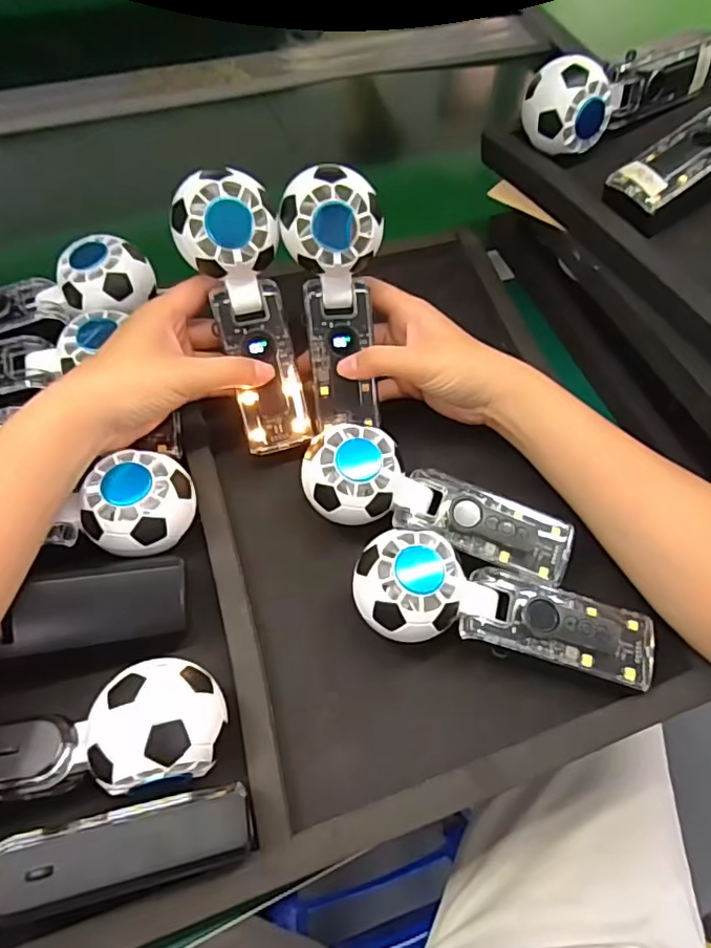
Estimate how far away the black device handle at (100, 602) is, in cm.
32.8
